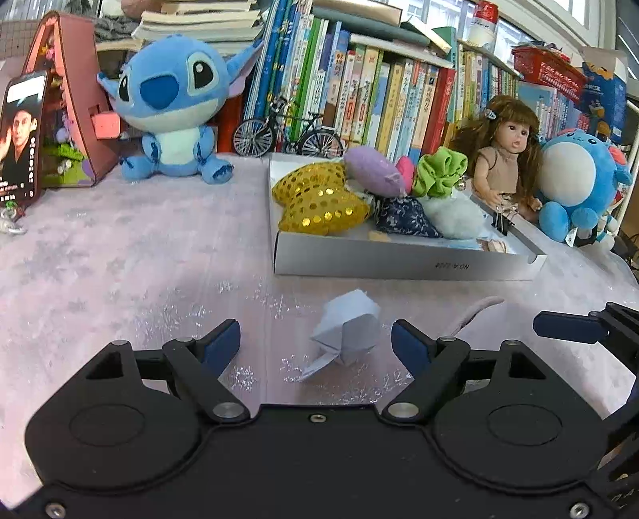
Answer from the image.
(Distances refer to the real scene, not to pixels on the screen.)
- Q: distance between the spot at (393, 27) and the spot at (372, 80)?
- ~0.113 metres
- Q: distance between the spot at (409, 98) and the spot at (558, 284)?
- ~0.411 metres
- Q: distance between the spot at (445, 320) and the spot at (453, 80)?
- ~0.460 metres
